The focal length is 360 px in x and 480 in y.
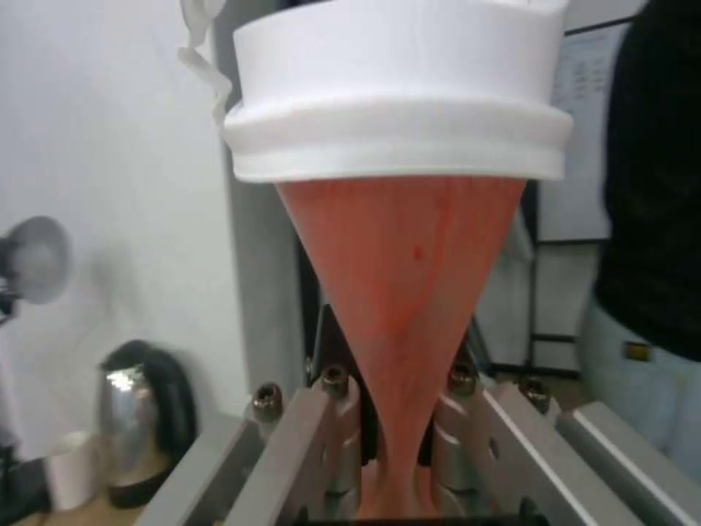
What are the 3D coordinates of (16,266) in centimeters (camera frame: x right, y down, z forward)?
(-48.0, 0.2, 50.3)

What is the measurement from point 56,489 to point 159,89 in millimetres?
533

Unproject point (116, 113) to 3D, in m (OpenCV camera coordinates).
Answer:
(-0.424, -0.203, 0.631)

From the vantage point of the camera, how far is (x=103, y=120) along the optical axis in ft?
2.118

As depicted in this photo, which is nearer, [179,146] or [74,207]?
[179,146]

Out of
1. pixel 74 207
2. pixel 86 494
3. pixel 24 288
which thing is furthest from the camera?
pixel 74 207

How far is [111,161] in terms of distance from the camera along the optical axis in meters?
0.633

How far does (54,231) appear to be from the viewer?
543mm

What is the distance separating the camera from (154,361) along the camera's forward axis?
585mm

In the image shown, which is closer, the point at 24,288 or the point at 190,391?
the point at 24,288

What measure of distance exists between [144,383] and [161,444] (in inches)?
3.23

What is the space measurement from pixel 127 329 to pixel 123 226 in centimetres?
14.5

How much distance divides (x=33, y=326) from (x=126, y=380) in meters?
0.428

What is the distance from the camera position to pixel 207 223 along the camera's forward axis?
0.580 meters

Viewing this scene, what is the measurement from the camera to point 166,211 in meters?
0.594

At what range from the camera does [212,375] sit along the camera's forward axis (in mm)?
621

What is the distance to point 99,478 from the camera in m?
0.613

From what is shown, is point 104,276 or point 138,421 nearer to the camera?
point 138,421

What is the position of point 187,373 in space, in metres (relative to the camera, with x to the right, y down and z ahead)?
(-0.292, 0.146, 0.626)

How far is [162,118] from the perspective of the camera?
1.998 ft

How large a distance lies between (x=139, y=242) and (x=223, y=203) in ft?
0.608

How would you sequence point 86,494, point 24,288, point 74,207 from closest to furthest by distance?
point 24,288
point 86,494
point 74,207

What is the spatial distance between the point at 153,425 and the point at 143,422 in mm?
15
